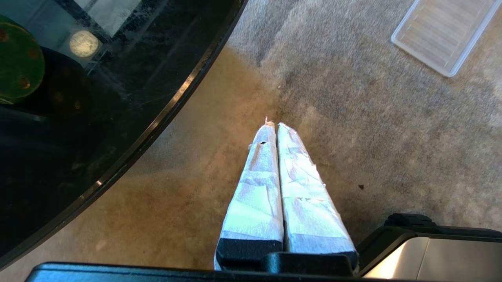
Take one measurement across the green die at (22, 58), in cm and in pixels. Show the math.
True size ≈ 4.8 cm
Endpoints: (22, 27), (22, 100)
Size in the image = 100 - 27 = 73 px
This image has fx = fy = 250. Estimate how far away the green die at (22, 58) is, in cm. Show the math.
Depth = focal length × true size / size in the image = 250 × 4.8 / 73 = 16.4 cm
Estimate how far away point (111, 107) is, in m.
0.192
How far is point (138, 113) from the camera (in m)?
0.191
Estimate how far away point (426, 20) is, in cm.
67.0
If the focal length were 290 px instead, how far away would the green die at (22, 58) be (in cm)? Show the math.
Depth = focal length × true size / size in the image = 290 × 4.8 / 73 = 19.1 cm
